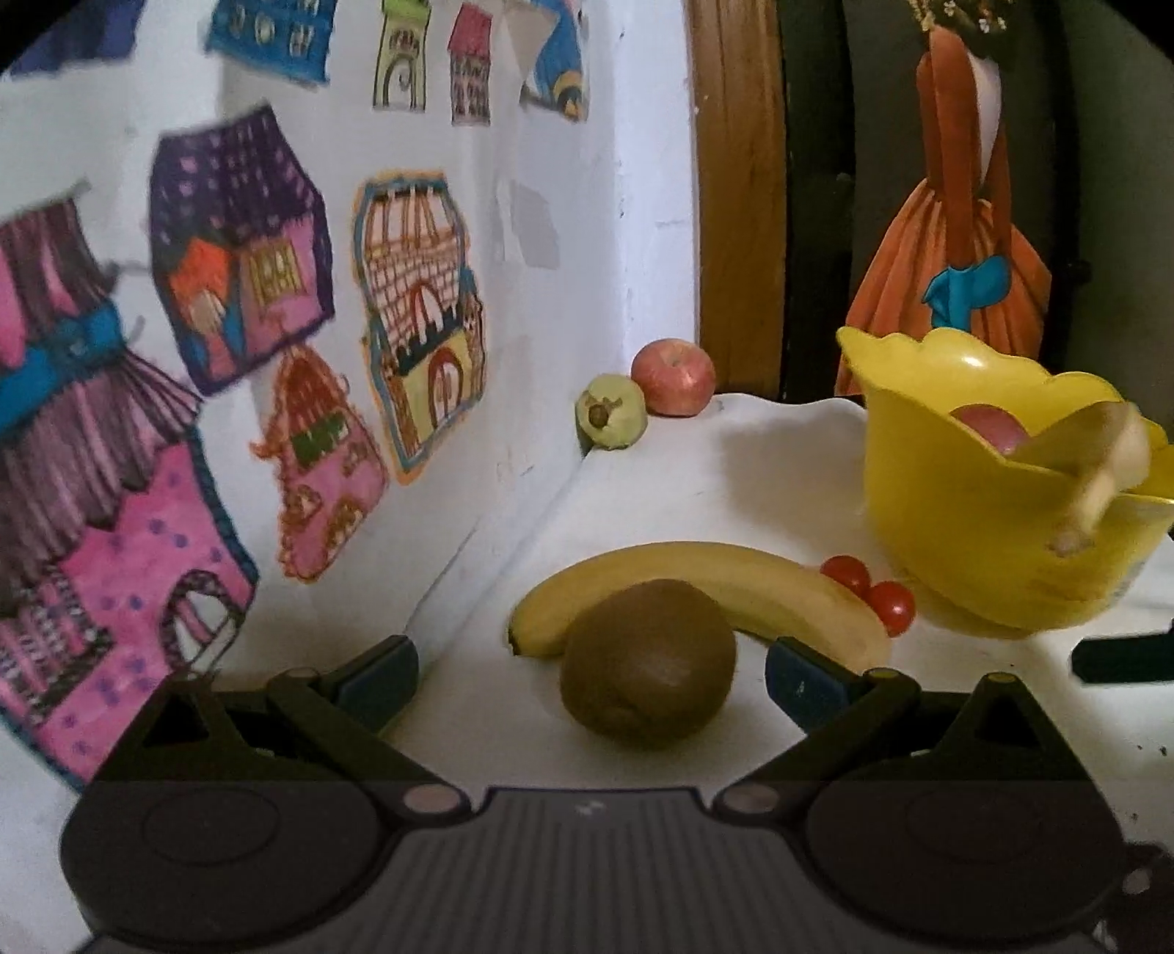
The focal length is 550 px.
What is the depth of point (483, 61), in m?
0.18
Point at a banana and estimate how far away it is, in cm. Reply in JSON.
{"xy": [768, 594], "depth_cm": 20.5}
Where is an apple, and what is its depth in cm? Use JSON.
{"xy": [674, 376], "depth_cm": 40.7}
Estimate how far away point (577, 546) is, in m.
0.28
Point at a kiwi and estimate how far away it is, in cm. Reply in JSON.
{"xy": [650, 657], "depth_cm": 16.0}
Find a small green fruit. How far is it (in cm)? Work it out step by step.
Location: (609, 412)
Endpoints: (588, 386), (639, 437)
Size in pixels = √((639 − 588)² + (437 − 386)²) = 72 px
Physical size ≈ 5.0 cm
Distance from the camera = focal length × physical size / size in pixels = 550 × 5.0 / 72 = 38.2 cm
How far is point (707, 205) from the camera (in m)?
0.40
